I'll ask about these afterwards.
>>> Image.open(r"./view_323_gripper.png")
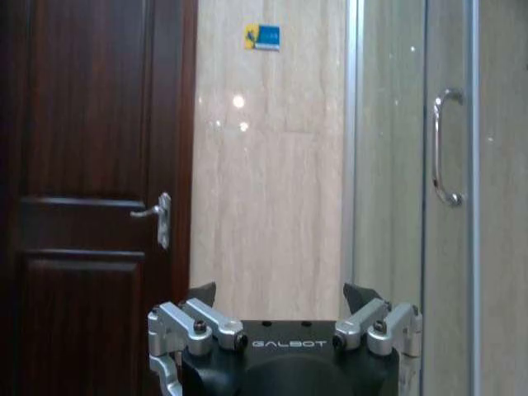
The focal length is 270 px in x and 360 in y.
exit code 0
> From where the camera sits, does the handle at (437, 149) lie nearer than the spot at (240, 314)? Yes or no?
yes
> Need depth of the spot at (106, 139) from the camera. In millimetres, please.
Maybe 958 millimeters.
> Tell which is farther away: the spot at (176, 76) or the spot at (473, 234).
That would be the spot at (176, 76).
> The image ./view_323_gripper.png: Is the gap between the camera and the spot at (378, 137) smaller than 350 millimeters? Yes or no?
no
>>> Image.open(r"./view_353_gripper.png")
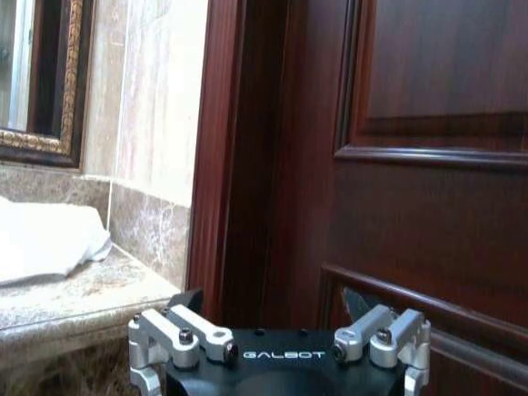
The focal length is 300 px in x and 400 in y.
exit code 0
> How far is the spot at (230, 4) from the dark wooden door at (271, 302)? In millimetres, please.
369 millimeters or so.
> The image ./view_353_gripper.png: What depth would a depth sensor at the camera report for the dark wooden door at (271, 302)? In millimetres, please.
Roughly 508 millimeters from the viewpoint.
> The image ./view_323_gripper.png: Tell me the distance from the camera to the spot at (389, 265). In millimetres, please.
Approximately 700 millimeters.
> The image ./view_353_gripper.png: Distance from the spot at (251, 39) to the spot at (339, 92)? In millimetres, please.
Around 151 millimeters.
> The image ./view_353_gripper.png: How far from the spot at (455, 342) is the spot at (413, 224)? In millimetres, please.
108 millimeters
